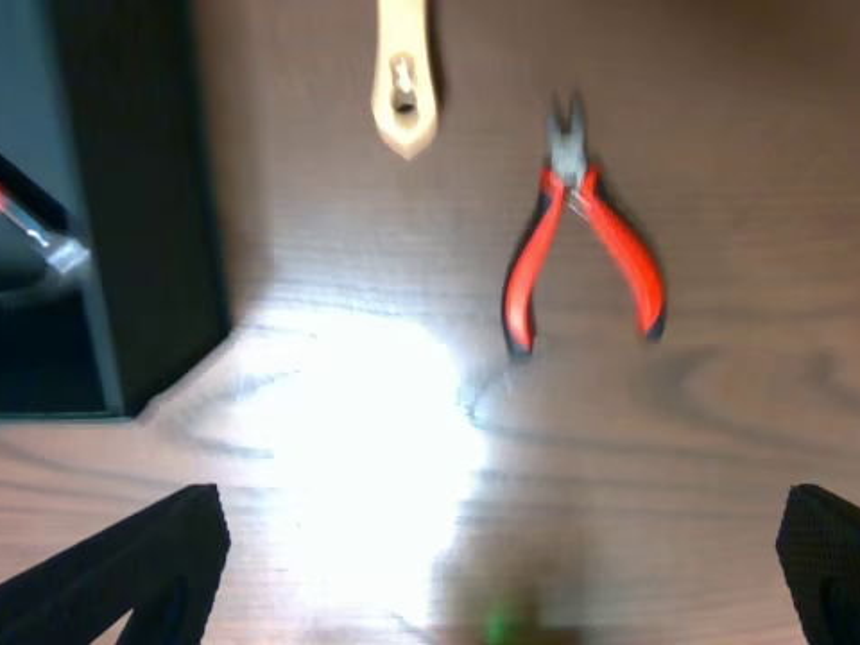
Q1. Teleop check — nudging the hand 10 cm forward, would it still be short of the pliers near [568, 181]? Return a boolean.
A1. true

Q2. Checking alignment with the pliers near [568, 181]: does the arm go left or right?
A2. right

